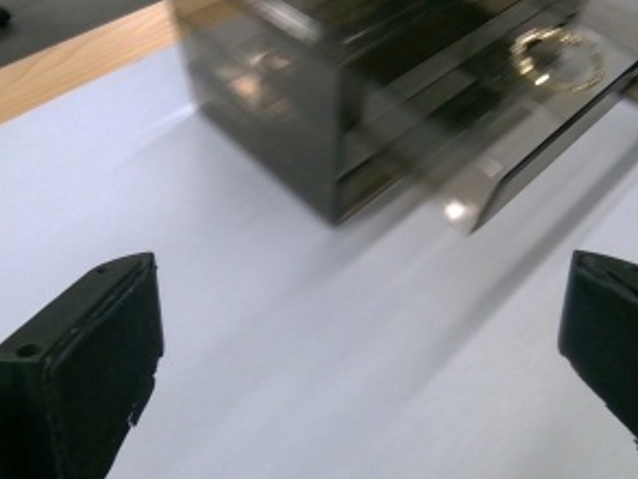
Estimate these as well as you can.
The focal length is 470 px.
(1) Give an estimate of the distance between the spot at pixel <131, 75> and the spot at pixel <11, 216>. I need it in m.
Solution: 0.133 meters
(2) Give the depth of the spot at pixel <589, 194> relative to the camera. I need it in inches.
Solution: 11.0 inches
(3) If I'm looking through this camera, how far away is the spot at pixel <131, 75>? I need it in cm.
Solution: 33.5 centimeters
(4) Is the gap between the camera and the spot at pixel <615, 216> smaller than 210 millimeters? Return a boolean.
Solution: False
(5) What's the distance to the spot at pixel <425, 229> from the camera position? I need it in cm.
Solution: 26.3 centimeters
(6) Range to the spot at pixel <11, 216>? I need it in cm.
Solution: 26.4 centimeters
